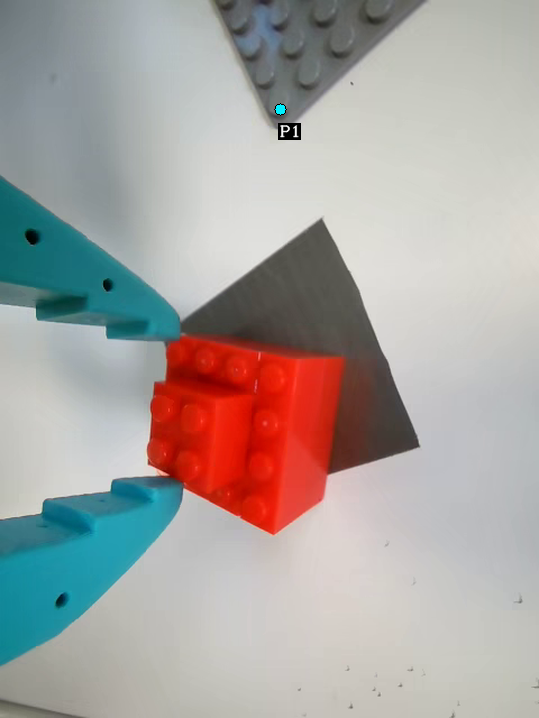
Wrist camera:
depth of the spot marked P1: 77 mm.
